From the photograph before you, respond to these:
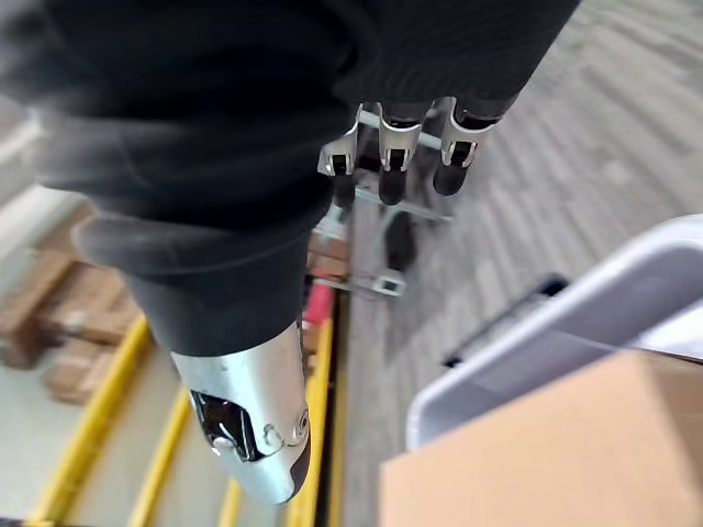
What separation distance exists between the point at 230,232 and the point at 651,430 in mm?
171

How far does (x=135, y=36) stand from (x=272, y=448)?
0.092 meters

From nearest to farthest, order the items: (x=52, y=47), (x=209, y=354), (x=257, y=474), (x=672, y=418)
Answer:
1. (x=52, y=47)
2. (x=209, y=354)
3. (x=257, y=474)
4. (x=672, y=418)

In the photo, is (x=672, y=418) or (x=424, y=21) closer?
(x=424, y=21)

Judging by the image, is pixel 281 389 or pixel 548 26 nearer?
pixel 548 26

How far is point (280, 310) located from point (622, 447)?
0.157 meters

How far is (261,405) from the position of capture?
0.266ft

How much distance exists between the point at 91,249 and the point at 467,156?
0.452ft

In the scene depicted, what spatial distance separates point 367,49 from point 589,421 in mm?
178

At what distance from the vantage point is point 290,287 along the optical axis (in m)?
0.066

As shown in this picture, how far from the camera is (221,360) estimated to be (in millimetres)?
70

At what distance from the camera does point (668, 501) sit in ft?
0.385

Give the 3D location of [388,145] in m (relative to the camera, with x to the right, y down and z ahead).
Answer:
(0.017, -0.049, 0.126)

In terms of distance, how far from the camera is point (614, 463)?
0.445 ft

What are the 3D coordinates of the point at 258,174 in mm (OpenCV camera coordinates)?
(-12, -15, 50)

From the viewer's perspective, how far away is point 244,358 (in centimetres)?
7.1

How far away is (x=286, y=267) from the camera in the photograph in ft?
0.206

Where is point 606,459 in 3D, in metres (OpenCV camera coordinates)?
(0.111, 0.077, 0.138)

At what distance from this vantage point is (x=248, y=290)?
61 mm

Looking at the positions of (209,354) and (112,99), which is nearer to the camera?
(112,99)

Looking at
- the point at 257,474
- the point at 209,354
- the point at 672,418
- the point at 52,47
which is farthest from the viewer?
the point at 672,418

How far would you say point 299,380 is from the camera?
89 millimetres
